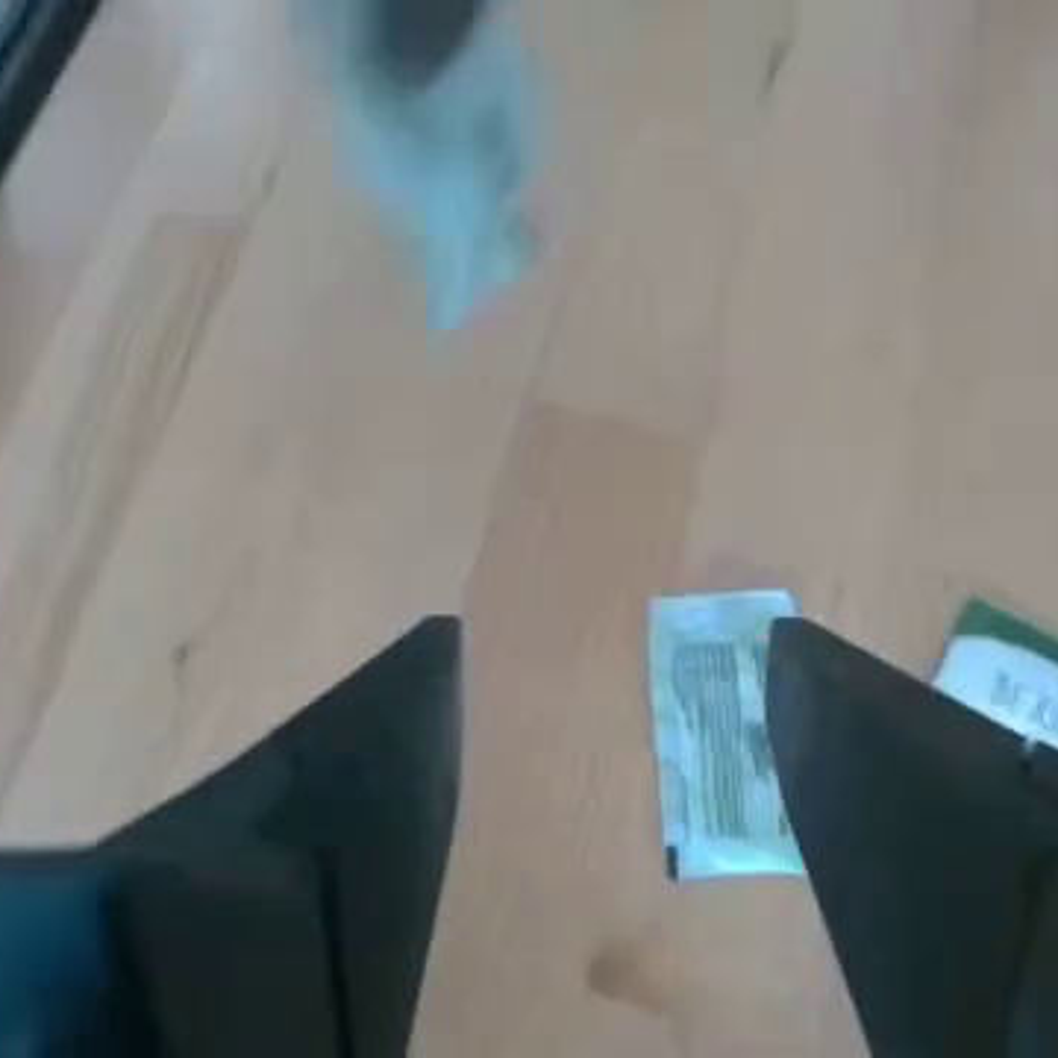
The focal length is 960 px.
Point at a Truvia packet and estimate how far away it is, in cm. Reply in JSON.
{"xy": [718, 789], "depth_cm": 20.3}
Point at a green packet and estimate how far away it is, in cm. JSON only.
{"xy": [1053, 692], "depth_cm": 20.1}
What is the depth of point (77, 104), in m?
0.314
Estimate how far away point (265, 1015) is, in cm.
4.9
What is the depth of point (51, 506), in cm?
25.3
